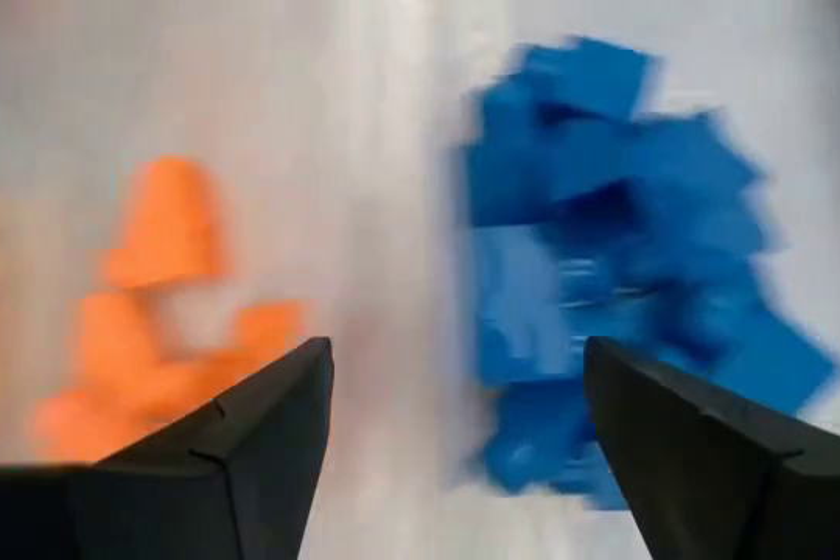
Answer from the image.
1. Suppose the wrist-camera picture is spun 180 degrees. Of the blue block at <773, 367> or the orange block at <168, 251>, which ends up closer to the image's bottom? Return JSON.
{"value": "the orange block"}
2. On a slide of this picture viewed from its reverse side, which way from the orange block at <168, 251> is the blue block at <773, 367>, left or right? Return JSON.
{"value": "left"}
3. From the camera's viewpoint, on which side of the orange block at <168, 251> is the blue block at <773, 367> not located: left or right? Return JSON.
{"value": "left"}
